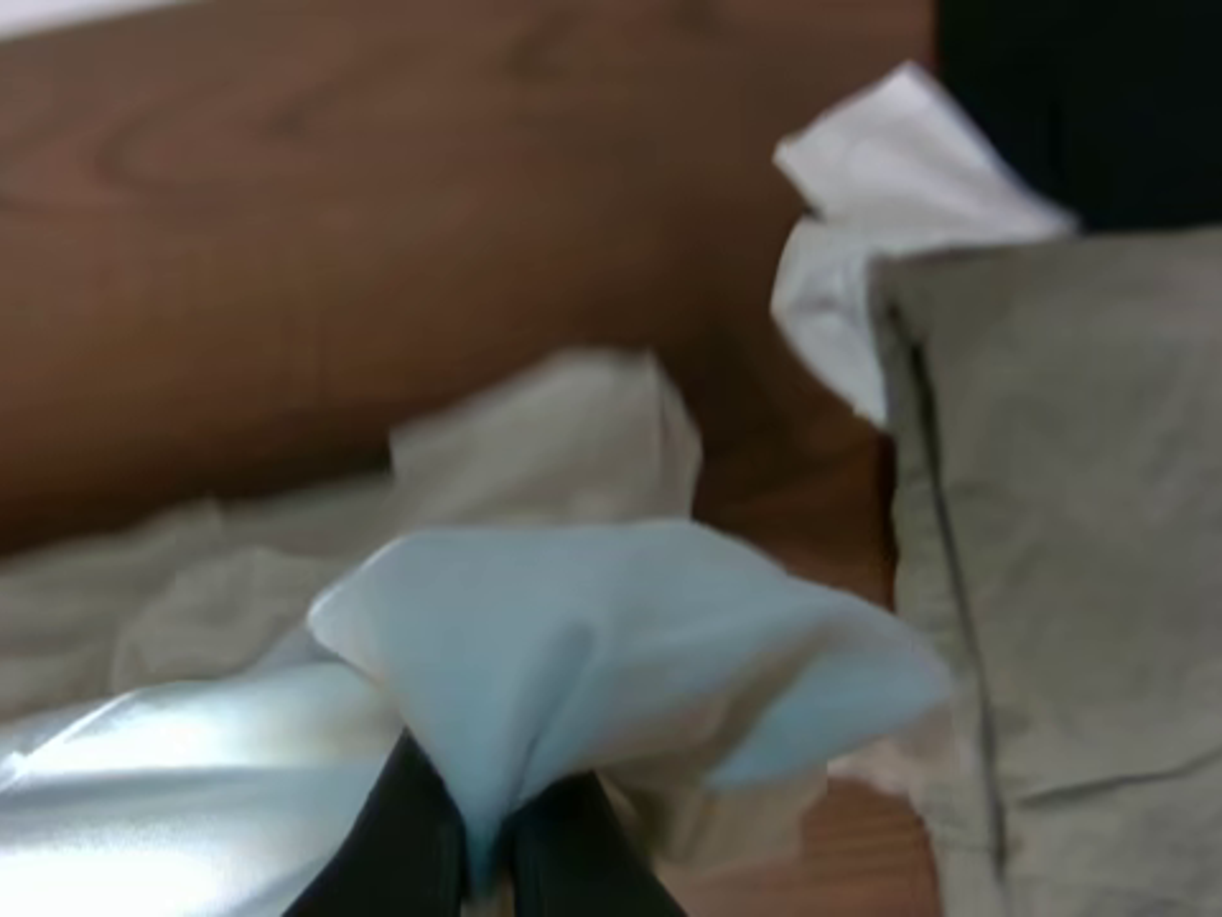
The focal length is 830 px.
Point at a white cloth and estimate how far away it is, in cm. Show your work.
Location: (899, 177)
Edges: (784, 330), (979, 133)
Span in pixels = sqrt((979 - 784)**2 + (330 - 133)**2) = 277 px
Actual span ~ 13.3 cm
Distance from the camera = focal length * actual span / span in pixels = 830 * 13.3 / 277 = 39.9 cm
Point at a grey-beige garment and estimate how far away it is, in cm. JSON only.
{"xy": [1098, 360], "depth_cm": 30.2}
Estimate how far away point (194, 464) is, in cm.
41.4
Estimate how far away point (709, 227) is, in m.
0.41
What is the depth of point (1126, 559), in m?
0.28
